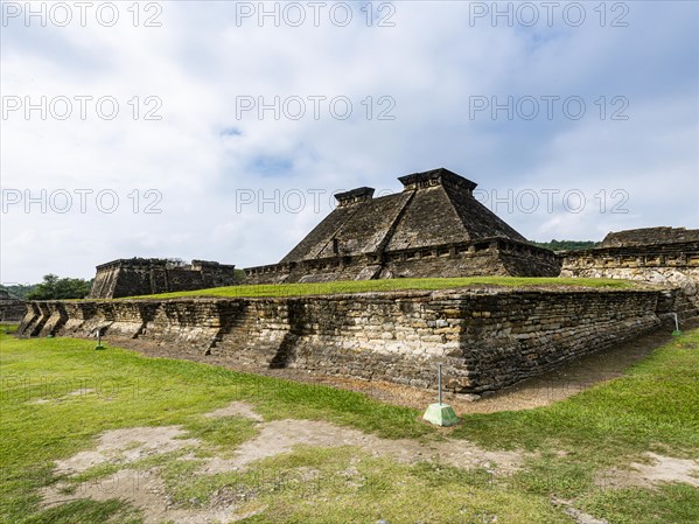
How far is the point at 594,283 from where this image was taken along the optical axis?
11.5 metres

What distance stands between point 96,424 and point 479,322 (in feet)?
20.1

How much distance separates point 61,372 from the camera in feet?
32.2

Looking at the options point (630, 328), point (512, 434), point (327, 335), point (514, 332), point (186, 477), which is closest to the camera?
point (186, 477)

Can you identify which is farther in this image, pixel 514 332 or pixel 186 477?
pixel 514 332

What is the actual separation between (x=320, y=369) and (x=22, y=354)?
1373 cm

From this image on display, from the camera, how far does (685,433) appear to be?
174 inches

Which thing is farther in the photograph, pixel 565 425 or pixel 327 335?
pixel 327 335

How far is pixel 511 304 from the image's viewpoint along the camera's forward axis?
687 centimetres

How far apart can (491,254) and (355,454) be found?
11.5 meters

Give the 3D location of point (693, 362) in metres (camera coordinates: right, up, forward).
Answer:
(6.89, -2.01, 7.53)

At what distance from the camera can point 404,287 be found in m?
9.85

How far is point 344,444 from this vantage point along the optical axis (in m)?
4.45

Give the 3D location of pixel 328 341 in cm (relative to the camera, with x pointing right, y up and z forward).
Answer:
(-47, -177, 838)

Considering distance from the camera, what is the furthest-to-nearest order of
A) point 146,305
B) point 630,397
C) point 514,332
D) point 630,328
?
point 146,305, point 630,328, point 514,332, point 630,397

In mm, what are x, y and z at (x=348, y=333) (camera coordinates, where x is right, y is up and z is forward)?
(-23, -1513, 8000)

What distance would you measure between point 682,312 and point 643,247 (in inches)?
107

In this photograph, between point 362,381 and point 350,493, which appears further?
point 362,381

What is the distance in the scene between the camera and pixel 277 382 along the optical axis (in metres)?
7.59

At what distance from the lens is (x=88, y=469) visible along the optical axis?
4.04 m

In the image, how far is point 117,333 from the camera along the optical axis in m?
17.1

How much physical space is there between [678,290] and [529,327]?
9354 mm

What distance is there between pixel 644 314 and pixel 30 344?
25126mm
